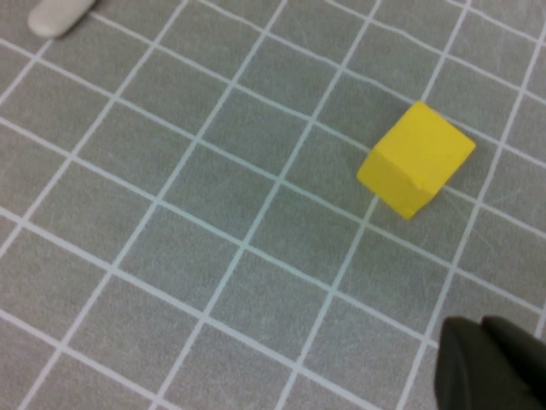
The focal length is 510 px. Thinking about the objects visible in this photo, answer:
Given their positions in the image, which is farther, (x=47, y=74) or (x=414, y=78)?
(x=414, y=78)

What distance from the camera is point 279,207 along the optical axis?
25.9cm

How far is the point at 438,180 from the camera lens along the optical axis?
9.15 inches

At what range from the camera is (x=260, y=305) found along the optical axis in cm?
24.1

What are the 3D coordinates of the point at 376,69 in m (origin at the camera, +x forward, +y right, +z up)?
(0.294, 0.062, 0.085)

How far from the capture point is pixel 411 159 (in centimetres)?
23.5

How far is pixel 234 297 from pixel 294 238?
1.65 inches

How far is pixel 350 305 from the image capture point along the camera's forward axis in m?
0.245

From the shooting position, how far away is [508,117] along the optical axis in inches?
11.48

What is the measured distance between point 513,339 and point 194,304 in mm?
168

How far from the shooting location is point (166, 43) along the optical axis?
0.286 meters

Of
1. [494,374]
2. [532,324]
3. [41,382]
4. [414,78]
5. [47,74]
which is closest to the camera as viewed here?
[494,374]

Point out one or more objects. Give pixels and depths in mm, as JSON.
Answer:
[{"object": "yellow cube", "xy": [415, 159], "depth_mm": 235}]

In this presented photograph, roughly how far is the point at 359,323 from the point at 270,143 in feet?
0.336

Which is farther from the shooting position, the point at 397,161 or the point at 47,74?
the point at 47,74

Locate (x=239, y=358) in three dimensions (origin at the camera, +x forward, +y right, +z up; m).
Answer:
(0.232, -0.013, -0.063)

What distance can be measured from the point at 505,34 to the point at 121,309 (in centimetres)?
27.2

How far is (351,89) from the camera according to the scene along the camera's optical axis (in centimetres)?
28.7
